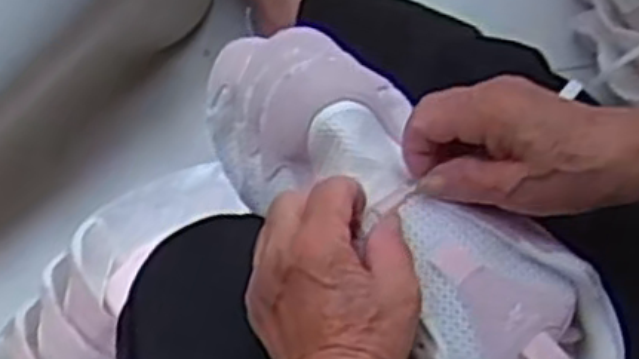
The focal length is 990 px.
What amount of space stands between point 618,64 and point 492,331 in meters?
0.47

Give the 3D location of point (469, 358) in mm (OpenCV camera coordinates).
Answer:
(73, 87, 477)

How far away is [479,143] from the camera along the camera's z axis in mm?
480

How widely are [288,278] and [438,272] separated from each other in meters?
0.09

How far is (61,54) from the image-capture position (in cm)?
81.3

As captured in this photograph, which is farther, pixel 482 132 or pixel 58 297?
pixel 58 297

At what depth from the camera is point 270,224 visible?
1.542 ft

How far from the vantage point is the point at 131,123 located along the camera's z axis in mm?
941

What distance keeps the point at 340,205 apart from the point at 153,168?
21.74 inches

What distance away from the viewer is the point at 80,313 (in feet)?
2.30

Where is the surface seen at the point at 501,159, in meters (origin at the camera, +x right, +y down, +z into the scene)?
(0.087, -0.009, 0.475)

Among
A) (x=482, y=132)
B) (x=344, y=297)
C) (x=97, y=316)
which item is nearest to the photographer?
(x=344, y=297)

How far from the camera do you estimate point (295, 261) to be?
0.43 meters

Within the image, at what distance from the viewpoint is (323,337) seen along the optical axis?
0.42 metres

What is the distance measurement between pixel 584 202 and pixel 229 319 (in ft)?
0.64

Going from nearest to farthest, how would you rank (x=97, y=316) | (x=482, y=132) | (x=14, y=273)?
(x=482, y=132), (x=97, y=316), (x=14, y=273)

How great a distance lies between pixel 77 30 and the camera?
2.640 ft

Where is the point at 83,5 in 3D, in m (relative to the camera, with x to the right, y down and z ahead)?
(-0.187, -0.138, 0.789)

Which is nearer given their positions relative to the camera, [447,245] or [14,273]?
[447,245]

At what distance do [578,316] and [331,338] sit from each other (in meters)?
0.16

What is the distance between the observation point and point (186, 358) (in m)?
0.53

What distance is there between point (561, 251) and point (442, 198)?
64 millimetres

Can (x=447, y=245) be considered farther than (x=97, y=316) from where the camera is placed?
No
